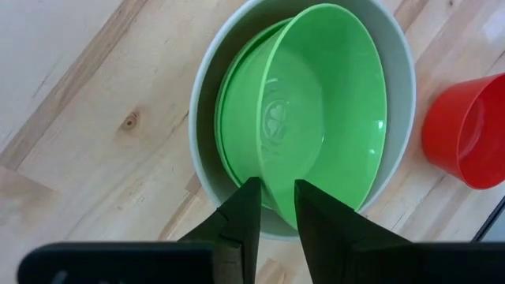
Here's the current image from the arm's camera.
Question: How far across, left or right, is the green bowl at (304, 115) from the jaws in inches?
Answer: Right 1 inch.

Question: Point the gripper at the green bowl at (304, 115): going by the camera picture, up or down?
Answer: Up.

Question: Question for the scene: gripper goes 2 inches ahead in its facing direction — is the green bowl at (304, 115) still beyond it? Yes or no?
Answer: Yes.

